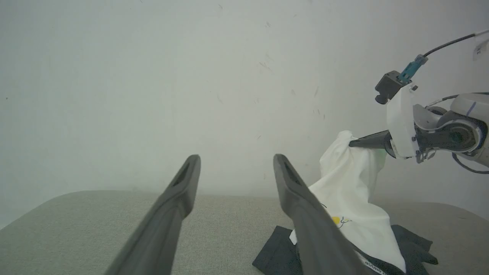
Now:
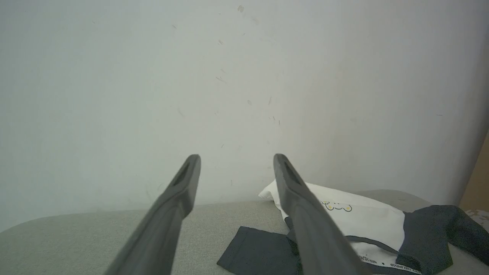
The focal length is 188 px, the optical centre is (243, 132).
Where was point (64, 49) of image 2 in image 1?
[112, 29]
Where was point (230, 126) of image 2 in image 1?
[269, 118]
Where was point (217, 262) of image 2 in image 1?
[253, 263]
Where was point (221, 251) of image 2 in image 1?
[256, 250]
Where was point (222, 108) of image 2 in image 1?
[262, 98]
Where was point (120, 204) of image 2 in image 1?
[155, 185]
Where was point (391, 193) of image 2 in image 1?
[448, 209]
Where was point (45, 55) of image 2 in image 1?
[94, 35]
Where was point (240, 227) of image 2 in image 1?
[277, 227]
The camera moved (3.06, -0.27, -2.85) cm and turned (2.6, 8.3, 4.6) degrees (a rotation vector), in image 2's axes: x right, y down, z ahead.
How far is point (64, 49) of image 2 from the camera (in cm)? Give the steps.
Same point in image 1: (112, 29)
Lens distortion: too large to triangulate
Depth by eye ≈ 43.3 cm
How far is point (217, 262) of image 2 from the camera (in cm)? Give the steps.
Same point in image 1: (253, 263)
Lens distortion: small
Without the rotation = (253, 263) rotated by (-2.6, -8.3, -4.6) degrees = (237, 276)
Parallax in x = 237 − 217 = 20 px
Pixels from centre = 237 − 243 = -6 px
Depth = (focal length × move right − pixels from centre × move ahead) / parallax = (188 × 3.06 − (-6) × (-2.85)) / 20 = (575.28 − 17.1) / 20 = 558.18 / 20 = 27.9 cm
